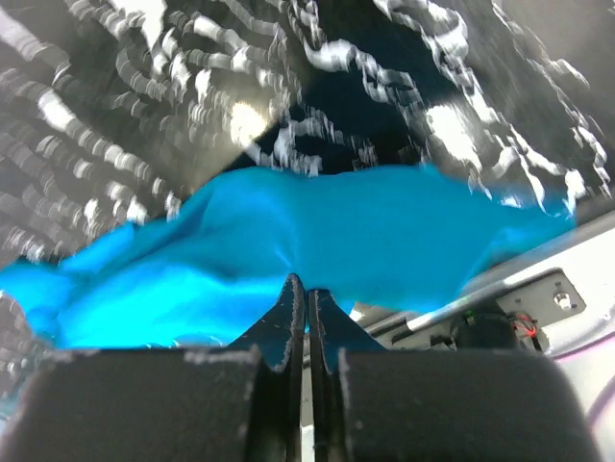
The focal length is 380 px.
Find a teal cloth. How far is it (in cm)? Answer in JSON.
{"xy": [385, 236], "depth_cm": 30.4}
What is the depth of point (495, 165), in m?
0.303
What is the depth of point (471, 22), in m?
0.243
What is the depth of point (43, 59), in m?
0.285
